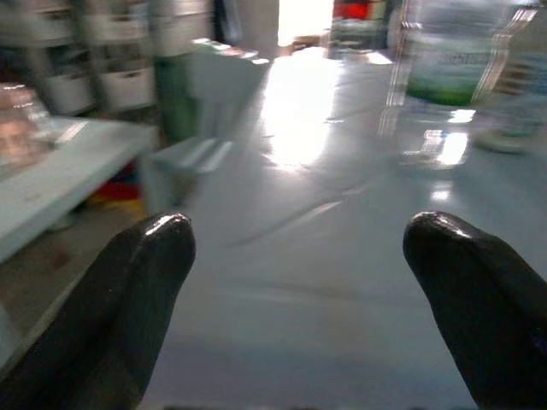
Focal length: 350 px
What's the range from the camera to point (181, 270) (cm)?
That's 9.5 centimetres.
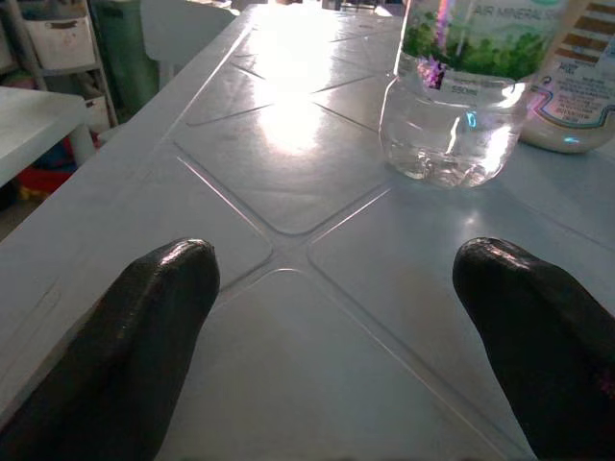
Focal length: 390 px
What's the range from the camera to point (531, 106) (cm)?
That's 22.4 centimetres.
